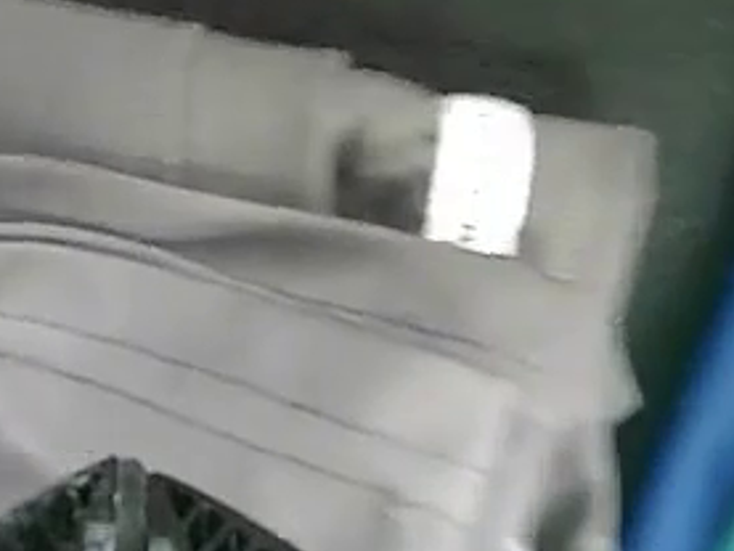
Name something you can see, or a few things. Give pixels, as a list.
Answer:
- grey shirt (62, 406)

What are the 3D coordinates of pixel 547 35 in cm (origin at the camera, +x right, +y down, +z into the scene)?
(2.7, -3.6, 18.9)

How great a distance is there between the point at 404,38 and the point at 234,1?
0.086 ft

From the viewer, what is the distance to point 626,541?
197 millimetres

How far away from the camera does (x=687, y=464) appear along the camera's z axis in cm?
19.3

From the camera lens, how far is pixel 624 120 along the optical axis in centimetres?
19.3

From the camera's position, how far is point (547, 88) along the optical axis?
19.0 centimetres

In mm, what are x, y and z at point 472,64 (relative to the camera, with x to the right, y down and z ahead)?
(16, -32, 187)

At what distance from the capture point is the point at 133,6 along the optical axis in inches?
6.99

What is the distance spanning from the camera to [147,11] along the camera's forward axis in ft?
0.584

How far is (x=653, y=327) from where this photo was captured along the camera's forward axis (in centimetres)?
19.9

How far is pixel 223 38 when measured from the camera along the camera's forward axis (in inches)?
6.75
